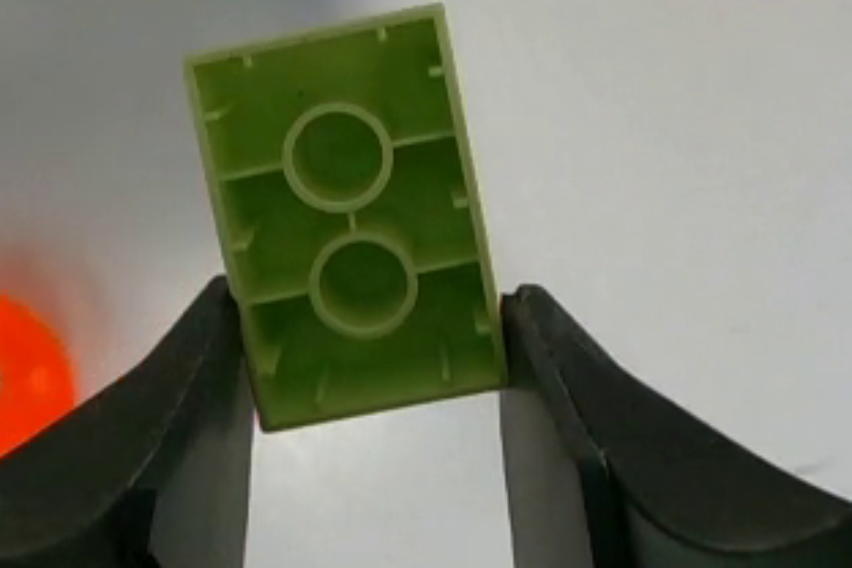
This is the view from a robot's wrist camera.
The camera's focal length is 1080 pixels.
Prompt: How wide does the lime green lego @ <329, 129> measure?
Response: ~3.0 cm

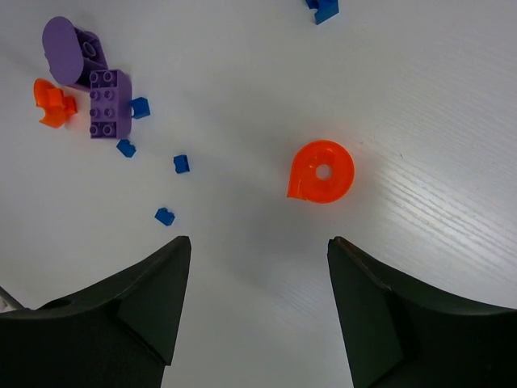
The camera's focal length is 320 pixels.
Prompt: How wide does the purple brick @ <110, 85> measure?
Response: ~3.6 cm

